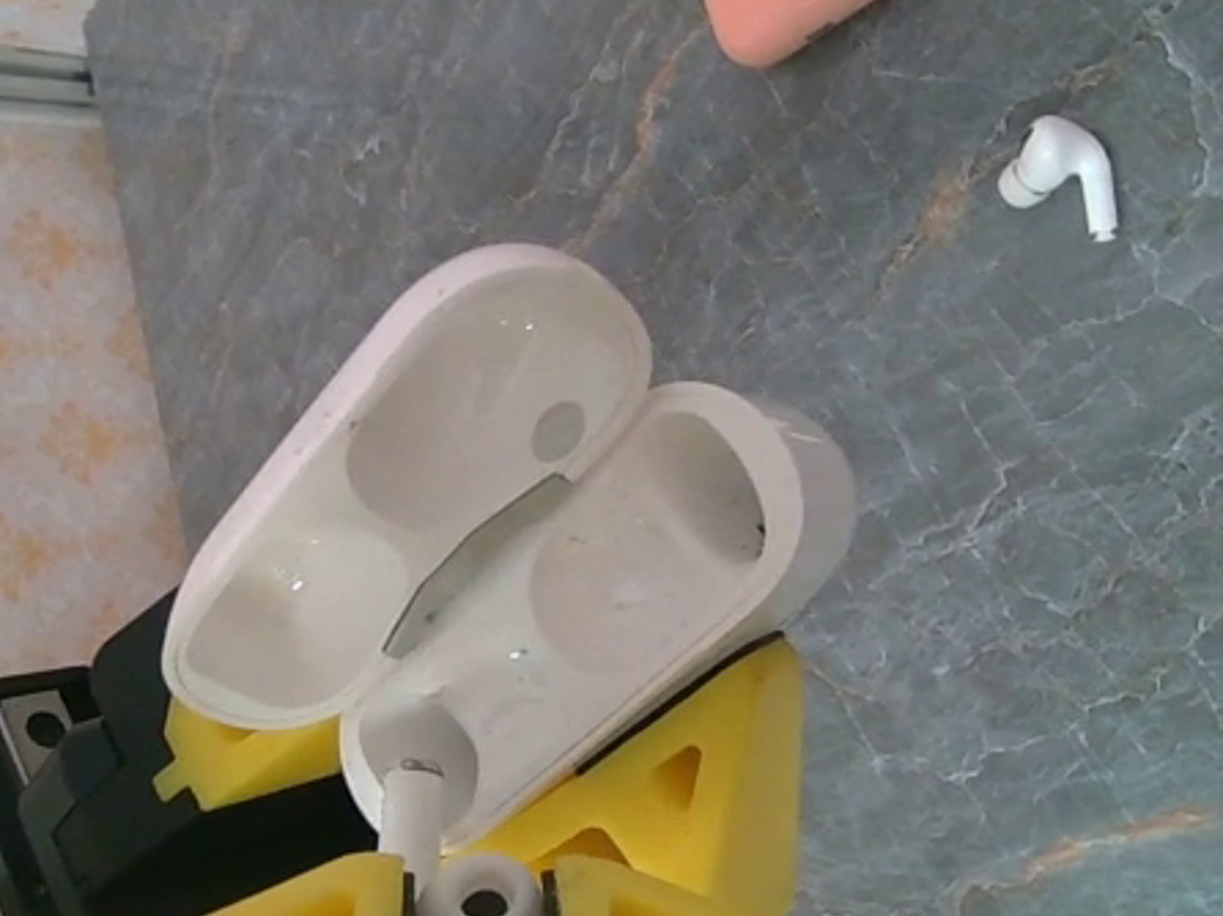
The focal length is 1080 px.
i wonder if the charging case is wider than 30 mm
A: No
B: Yes
B: Yes
Estimate the real-world distance between the white earbud near (1062, 152) and the charging case near (503, 538).
A: 454 mm
B: 221 mm
B: 221 mm
